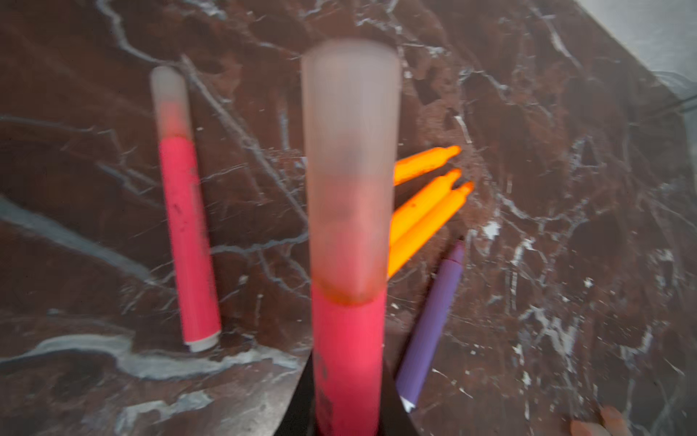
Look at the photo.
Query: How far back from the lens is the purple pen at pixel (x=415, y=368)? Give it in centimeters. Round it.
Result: 16 cm
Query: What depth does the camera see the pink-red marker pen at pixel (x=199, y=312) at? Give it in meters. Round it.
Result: 0.12 m
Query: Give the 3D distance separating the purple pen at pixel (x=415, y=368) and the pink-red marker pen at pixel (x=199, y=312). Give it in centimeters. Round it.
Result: 13 cm
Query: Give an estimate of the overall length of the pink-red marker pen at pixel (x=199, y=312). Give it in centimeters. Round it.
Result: 14 cm
